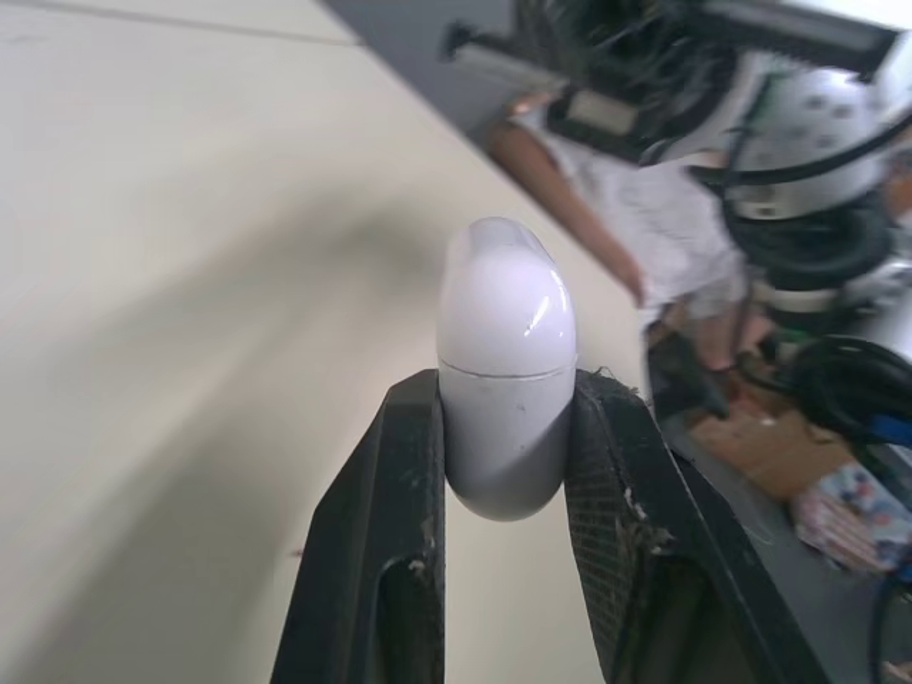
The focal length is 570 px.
Q: Need the case's length. Tell me briefly.
A: It measures roughly 48 mm.
Q: will need to grip the case, how wide is it
Tell me briefly.
A: It measures about 20 mm.
Q: distance camera the case
Tell me briefly.
A: The camera is 75 mm from the case.
